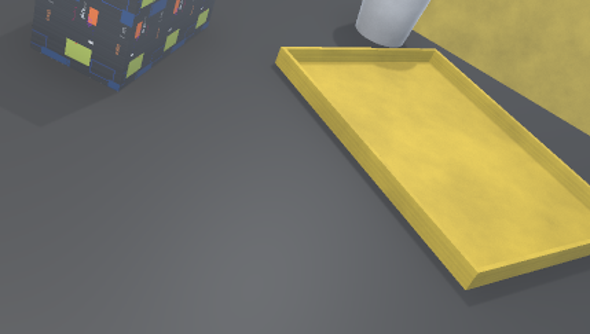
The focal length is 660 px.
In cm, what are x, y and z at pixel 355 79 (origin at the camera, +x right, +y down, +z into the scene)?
(4.9, -7.2, 54.1)

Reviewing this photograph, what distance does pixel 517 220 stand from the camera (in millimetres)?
457

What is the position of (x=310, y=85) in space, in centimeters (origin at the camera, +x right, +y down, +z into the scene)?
(1.1, -6.0, 48.9)

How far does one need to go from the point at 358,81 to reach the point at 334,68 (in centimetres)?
2.3

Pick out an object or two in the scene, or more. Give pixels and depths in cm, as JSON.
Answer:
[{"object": "tray", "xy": [454, 161], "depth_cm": 49.1}]

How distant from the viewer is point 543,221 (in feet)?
1.53

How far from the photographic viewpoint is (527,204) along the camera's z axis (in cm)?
47.8

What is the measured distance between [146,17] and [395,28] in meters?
0.27

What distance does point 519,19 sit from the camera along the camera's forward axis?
3.034 feet

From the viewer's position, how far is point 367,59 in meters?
0.57

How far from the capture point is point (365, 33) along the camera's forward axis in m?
0.62

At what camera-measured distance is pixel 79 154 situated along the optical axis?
14.38 inches

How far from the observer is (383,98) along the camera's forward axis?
53.1 centimetres
